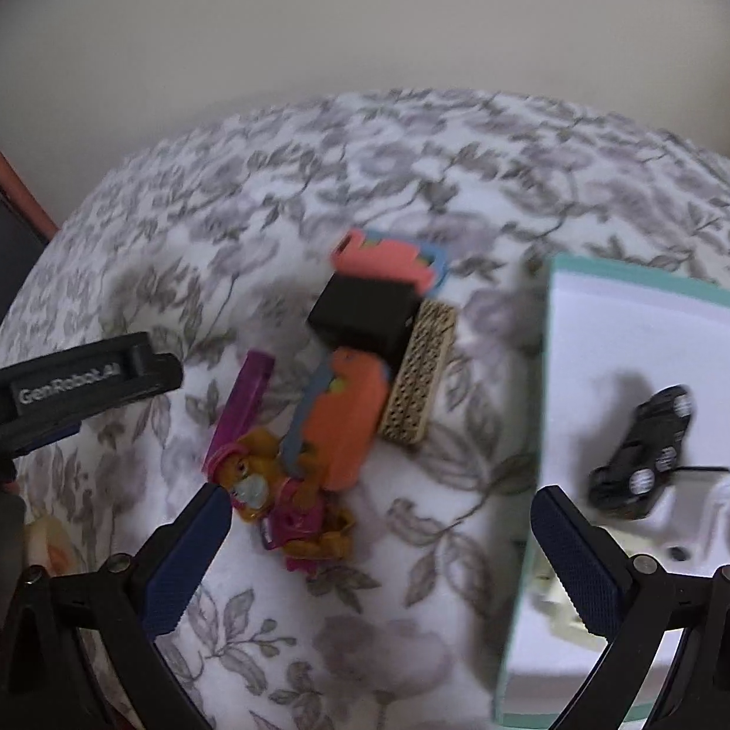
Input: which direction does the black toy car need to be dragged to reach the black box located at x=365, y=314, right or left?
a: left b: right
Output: a
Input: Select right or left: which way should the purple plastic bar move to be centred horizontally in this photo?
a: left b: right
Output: b
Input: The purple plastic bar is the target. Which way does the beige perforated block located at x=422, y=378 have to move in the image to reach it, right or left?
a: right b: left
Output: b
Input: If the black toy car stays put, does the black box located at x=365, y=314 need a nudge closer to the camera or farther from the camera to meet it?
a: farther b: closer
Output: b
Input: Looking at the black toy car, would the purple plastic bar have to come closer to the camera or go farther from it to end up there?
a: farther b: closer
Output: b
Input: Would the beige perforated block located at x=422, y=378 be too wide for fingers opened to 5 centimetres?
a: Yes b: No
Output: b
